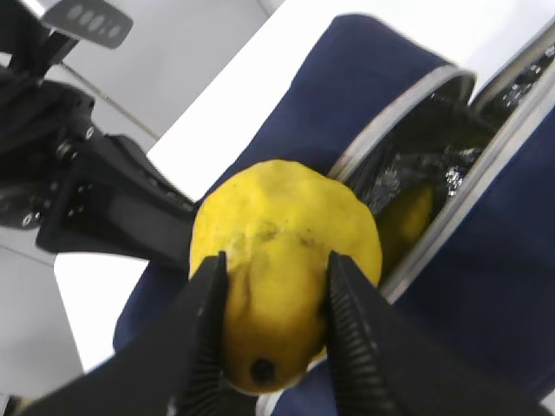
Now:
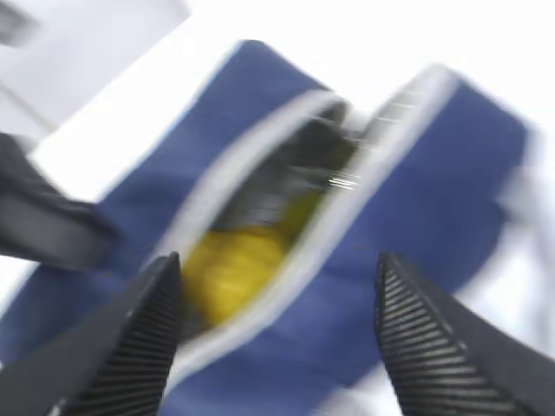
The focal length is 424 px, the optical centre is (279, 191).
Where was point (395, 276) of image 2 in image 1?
on the gripper
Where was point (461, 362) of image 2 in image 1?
on the gripper
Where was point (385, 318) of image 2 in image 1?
on the gripper
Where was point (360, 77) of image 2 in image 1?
[483, 53]
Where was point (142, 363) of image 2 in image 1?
on the gripper
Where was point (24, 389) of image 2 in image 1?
on the gripper
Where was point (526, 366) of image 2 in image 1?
on the gripper
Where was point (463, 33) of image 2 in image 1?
out of view
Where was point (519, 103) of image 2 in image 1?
out of view
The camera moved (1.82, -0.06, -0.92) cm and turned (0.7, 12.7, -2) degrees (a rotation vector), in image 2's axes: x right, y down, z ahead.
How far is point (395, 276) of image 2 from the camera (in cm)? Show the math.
Match in image 1: it moves with the camera, so can't triangulate
Depth by eye ≈ 10.2 cm
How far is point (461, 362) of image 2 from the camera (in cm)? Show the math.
Match in image 1: it moves with the camera, so can't triangulate
Depth by eye ≈ 7.1 cm
